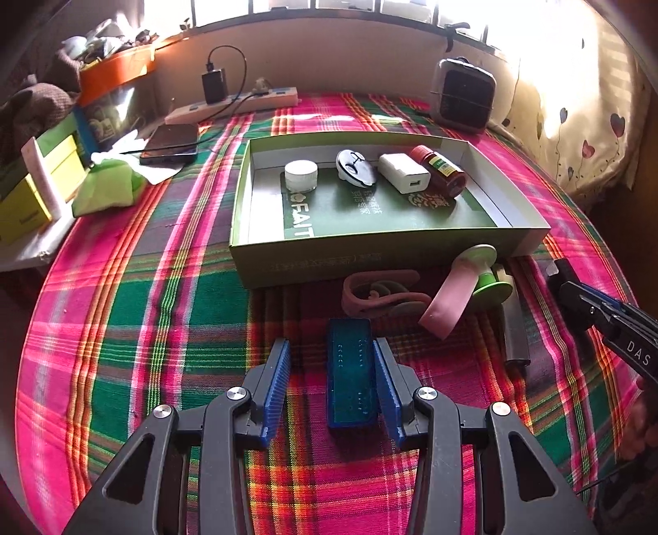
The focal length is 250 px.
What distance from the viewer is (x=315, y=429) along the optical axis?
0.337 feet

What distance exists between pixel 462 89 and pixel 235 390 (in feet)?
1.596

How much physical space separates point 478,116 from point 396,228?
1.163 feet

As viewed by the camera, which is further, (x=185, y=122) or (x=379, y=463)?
(x=185, y=122)

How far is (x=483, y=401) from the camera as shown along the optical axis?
108 mm

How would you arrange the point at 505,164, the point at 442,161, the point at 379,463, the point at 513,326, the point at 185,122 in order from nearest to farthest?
the point at 379,463 → the point at 513,326 → the point at 442,161 → the point at 505,164 → the point at 185,122

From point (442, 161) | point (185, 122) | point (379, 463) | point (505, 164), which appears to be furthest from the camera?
point (185, 122)

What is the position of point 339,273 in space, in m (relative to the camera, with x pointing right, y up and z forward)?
(0.006, 0.004, 0.144)

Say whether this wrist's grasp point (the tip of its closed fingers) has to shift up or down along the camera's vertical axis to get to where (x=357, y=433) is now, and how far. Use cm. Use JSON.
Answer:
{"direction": "down", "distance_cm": 3.7}

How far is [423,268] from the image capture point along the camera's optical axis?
15.4cm

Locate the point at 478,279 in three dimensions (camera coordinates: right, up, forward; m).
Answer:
(0.087, 0.000, 0.129)

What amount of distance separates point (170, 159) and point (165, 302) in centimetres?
19.2

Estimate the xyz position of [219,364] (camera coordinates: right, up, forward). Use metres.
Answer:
(-0.057, -0.044, 0.119)

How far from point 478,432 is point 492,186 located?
239 millimetres

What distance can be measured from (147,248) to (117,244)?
0.044m

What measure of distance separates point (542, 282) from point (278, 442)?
0.224m

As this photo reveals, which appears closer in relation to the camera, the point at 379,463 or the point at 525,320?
the point at 379,463

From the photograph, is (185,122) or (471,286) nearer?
(471,286)

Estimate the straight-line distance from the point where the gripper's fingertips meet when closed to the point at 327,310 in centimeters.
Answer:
2.0

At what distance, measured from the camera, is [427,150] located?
0.672 ft

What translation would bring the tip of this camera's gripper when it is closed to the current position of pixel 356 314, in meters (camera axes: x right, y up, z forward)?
(0.015, 0.016, 0.000)

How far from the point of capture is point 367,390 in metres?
0.106

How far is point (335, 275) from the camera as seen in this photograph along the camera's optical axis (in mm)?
145

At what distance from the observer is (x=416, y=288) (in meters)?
0.151

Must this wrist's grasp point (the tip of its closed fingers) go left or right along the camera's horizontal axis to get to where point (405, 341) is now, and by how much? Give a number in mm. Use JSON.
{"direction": "right", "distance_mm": 42}

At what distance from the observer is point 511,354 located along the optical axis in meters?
0.115

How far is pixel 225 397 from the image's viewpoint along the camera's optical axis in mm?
74
